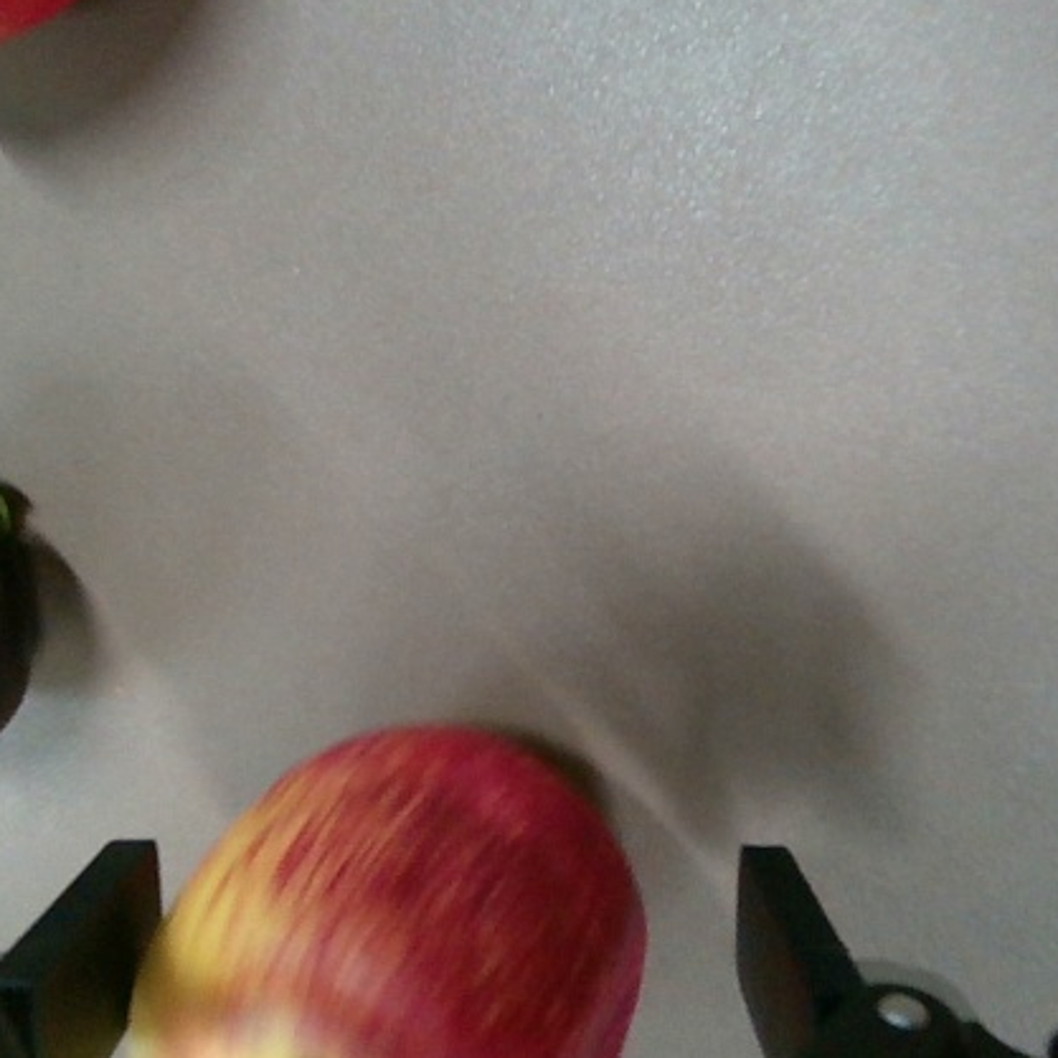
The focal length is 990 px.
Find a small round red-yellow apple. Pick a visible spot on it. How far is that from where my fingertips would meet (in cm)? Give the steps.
Where the fingertips would meet: at (448, 897), depth ~ 16.4 cm
Small round red-yellow apple: at (404, 945), depth ~ 11.6 cm
Forward = object depth - fingertip depth = 11.6 - 16.4 = -4.8 cm
Right of the fingertips ~ -0.2 cm
Down from the fingertips ~ -1.3 cm
Straight-line distance = sqrt(forward**2 + right**2 + down**2) = sqrt((-4.8)**2 + (-0.2)**2 + (-1.3)**2) = 5.0 cm
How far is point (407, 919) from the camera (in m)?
0.118
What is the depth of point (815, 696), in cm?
15.4
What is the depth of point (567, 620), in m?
0.167
